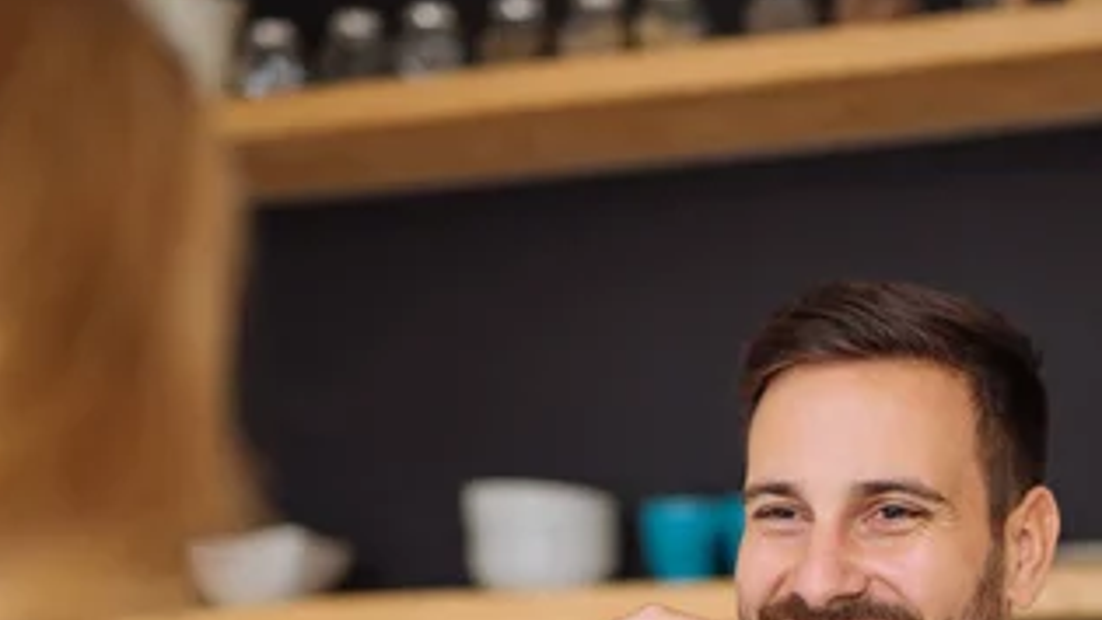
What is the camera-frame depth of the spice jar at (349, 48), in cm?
308.0
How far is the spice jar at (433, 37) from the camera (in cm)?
303.7
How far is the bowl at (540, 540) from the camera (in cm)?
291.6
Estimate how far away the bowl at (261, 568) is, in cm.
305.1
